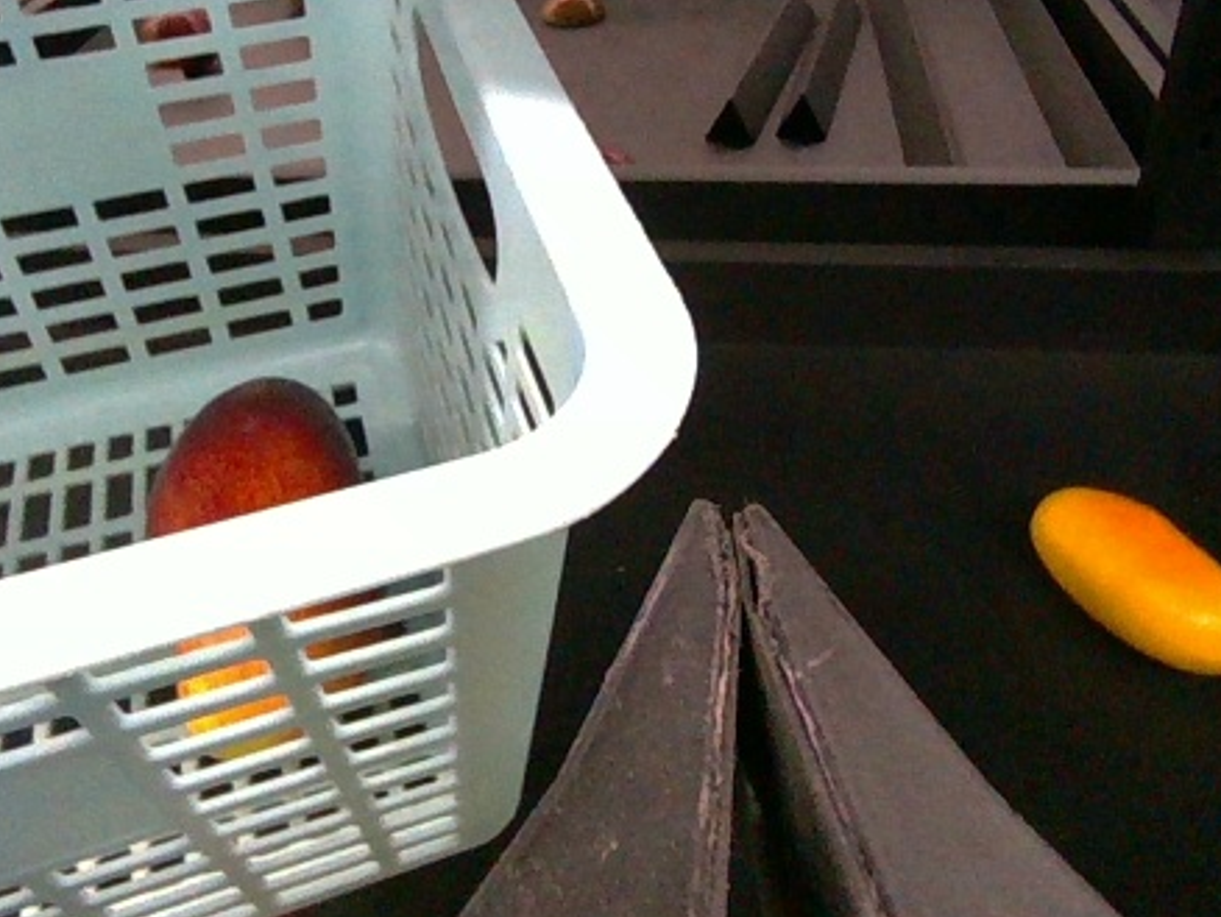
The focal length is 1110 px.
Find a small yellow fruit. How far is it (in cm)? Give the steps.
Position in the image: (1133, 572)
Opposite edges: (1110, 629), (1189, 539)
Apparent size = √((1189 − 1110)² + (629 − 539)²) = 120 px
True size ≈ 6.4 cm
Depth = focal length × true size / apparent size = 1110 × 6.4 / 120 = 59.2 cm
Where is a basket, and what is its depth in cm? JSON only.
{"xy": [37, 224], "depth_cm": 39.6}
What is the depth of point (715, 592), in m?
0.084
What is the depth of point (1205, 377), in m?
0.755
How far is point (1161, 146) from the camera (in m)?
0.753
